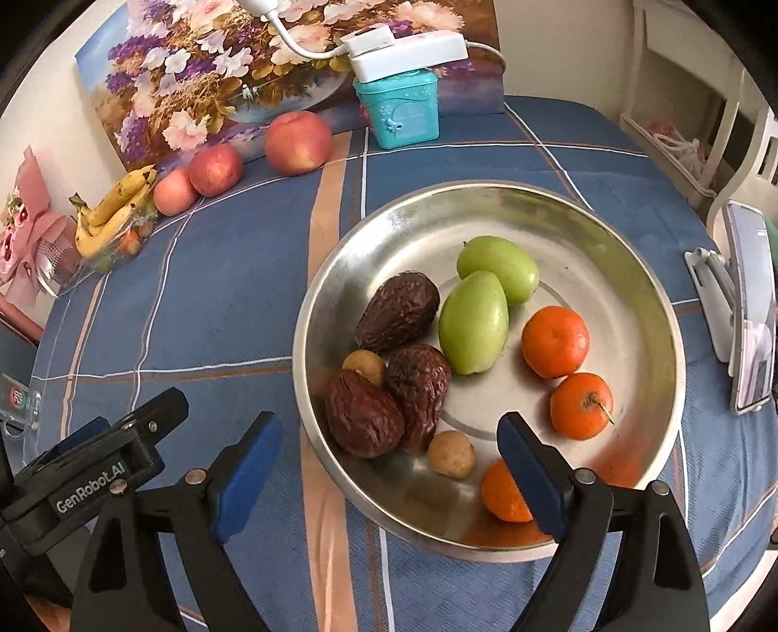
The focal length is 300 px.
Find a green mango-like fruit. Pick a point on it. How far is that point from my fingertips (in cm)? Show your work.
Where the fingertips would meet: at (390, 415), depth ≈ 12.9 cm
Green mango-like fruit: at (474, 314), depth ≈ 13.8 cm
Forward = object depth - fingertip depth = 13.8 - 12.9 = 0.9 cm
Right of the fingertips ≈ 4.0 cm
Down from the fingertips ≈ -4.6 cm
Straight-line distance = √(forward² + right² + down²) = √(0.9² + 4.0² + (-4.6)²) = 6.2 cm
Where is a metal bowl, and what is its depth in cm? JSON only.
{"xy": [592, 272], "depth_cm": 17.1}
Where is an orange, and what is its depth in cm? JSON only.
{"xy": [501, 494], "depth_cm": 11.3}
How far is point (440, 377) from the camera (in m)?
0.141
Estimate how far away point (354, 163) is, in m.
0.273
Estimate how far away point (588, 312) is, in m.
0.166
